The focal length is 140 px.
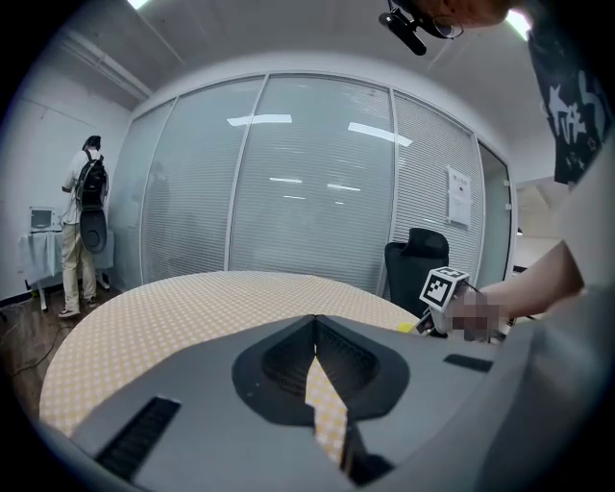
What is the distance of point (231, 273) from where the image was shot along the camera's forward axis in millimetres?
685

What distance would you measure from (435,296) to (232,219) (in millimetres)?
1060

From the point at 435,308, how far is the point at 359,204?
0.792m

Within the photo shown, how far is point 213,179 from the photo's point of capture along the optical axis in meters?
0.878

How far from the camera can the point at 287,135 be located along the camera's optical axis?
2.812 feet

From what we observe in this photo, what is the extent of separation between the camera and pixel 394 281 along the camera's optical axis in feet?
2.514

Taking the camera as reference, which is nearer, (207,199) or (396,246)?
(396,246)

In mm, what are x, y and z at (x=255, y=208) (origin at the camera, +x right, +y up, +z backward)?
(-355, 248, -897)

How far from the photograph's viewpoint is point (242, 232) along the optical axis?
909mm

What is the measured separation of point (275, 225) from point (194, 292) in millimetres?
598

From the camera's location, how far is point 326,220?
2.964ft

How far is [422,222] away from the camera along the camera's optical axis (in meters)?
0.899

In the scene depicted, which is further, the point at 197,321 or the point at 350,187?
the point at 350,187

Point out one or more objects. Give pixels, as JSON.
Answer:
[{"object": "backpack", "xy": [91, 184]}]

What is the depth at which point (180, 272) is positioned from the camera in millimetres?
929

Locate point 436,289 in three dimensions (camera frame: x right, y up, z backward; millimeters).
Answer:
(246, -85, -223)

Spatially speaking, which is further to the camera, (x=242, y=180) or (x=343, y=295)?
(x=242, y=180)

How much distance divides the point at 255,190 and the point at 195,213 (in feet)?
1.631
